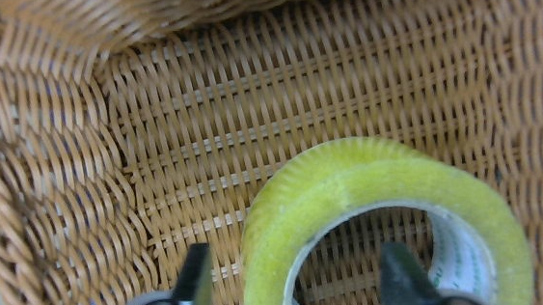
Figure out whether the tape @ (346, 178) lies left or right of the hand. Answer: I'd say right.
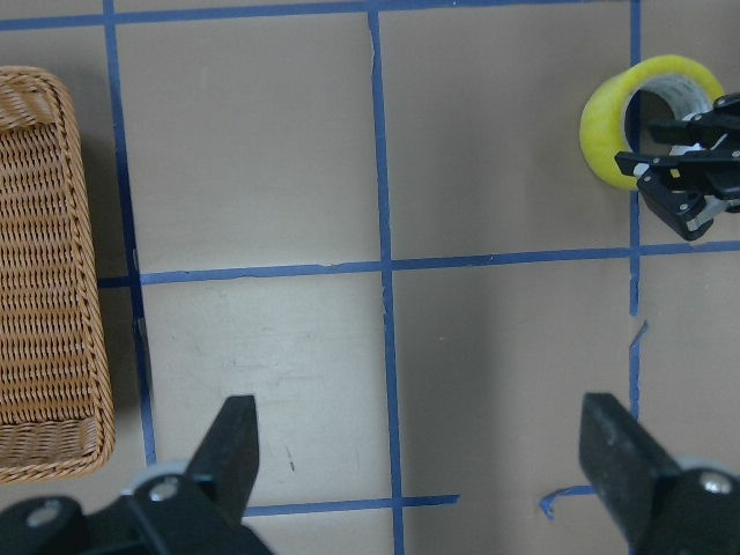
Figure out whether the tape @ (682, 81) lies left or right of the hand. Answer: I'd say right.
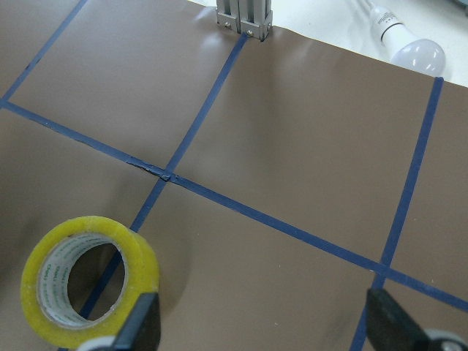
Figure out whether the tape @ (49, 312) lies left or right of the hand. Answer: I'd say left.
